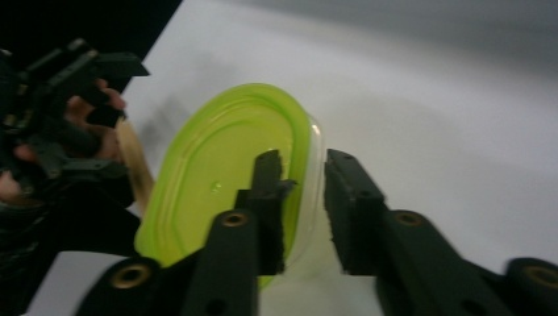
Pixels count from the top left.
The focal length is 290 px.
the surface at (323, 140) vs the surface at (431, 111) nearer camera: The surface at (431, 111)
closer: the surface at (395, 194) or the surface at (49, 194): The surface at (395, 194)
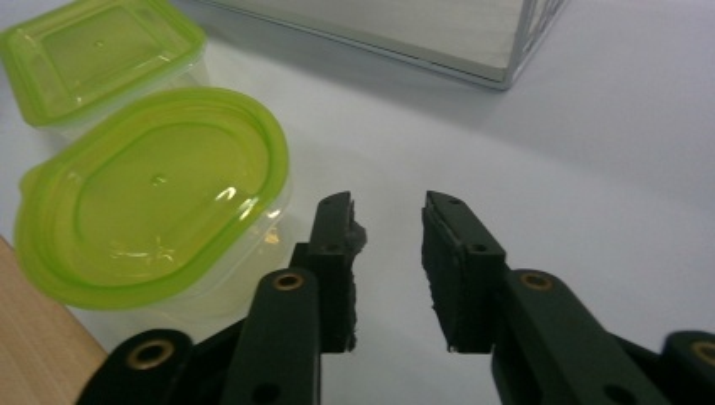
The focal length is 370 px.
the surface at (489, 284) vs the surface at (712, 206) nearer camera: The surface at (489, 284)
closer: the surface at (336, 277) or the surface at (387, 21): The surface at (336, 277)
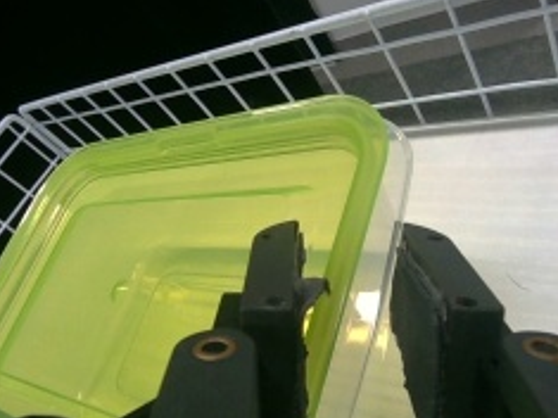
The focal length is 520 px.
the surface at (518, 146) vs the surface at (300, 5) nearer camera: The surface at (518, 146)
closer: the surface at (53, 8) or the surface at (371, 407): The surface at (371, 407)
